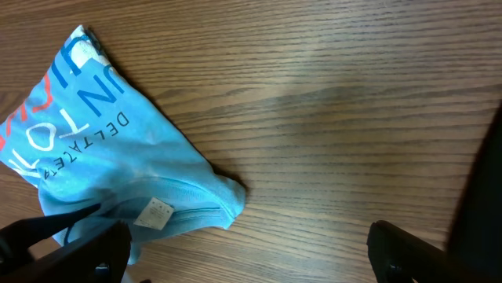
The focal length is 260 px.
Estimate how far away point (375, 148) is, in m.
0.213
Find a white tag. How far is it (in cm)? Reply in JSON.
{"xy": [155, 215], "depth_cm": 27.4}
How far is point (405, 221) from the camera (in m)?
0.220
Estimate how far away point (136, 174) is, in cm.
27.1
